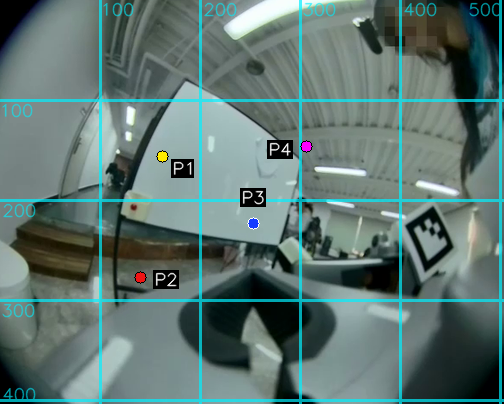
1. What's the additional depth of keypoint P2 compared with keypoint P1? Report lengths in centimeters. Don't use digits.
Forty-eight centimetres.
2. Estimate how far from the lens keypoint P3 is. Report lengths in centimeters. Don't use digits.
Ninety-seven centimetres.
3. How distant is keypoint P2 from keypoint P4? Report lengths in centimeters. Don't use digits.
Three hundred sixty-eight centimetres.
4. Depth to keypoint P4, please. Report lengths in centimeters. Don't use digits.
Two hundred seventy-three centimetres.
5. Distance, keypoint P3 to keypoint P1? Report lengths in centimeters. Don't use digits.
Seventy-four centimetres.
